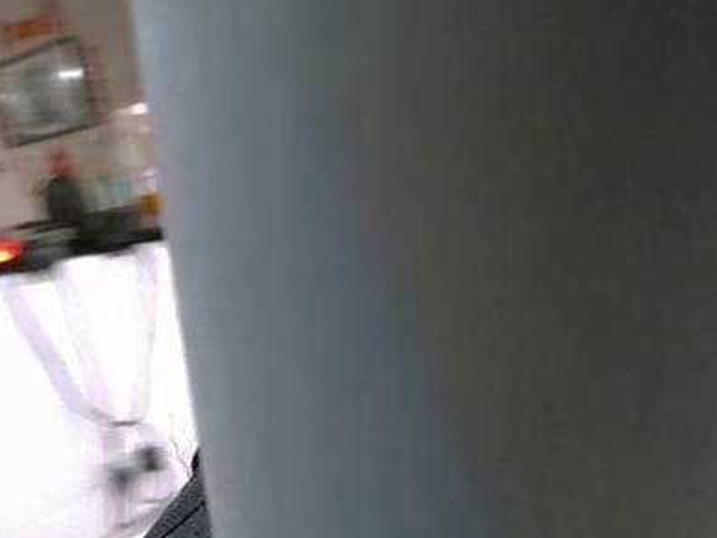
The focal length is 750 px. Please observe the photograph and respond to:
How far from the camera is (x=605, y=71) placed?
0.139 feet

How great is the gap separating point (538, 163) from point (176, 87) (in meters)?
0.025

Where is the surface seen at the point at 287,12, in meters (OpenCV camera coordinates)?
(-0.004, -0.015, 0.046)

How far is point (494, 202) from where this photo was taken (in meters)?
0.044

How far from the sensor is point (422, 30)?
0.044 m

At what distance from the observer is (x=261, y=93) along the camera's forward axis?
4.7 centimetres

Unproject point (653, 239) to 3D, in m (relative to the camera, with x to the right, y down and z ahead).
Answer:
(0.017, -0.002, 0.044)

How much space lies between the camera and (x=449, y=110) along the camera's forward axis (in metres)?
0.044

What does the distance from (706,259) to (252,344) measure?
0.099 feet

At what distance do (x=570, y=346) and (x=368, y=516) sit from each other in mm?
19

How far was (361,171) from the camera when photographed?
0.046 meters

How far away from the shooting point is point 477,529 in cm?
5.0

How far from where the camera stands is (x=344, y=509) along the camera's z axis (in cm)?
5.3

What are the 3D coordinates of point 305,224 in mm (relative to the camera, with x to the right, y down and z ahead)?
(-3, -3, 48)

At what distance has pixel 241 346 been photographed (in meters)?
0.054
